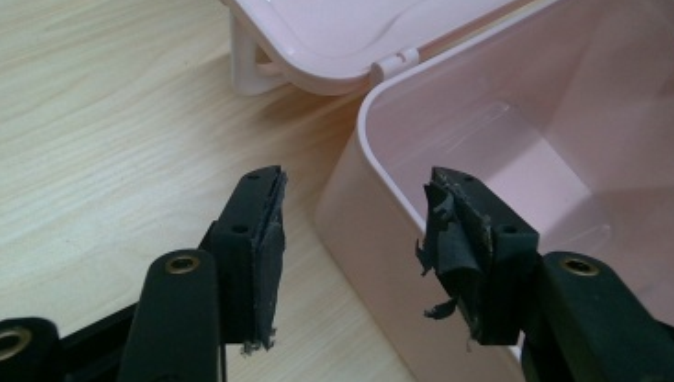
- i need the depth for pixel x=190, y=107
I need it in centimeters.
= 27.3
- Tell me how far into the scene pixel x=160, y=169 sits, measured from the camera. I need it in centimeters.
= 25.3
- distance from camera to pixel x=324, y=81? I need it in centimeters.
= 16.5
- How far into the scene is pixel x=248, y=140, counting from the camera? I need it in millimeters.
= 274
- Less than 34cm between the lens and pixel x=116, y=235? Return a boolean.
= true
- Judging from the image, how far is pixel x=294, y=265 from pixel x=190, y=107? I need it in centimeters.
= 13.1
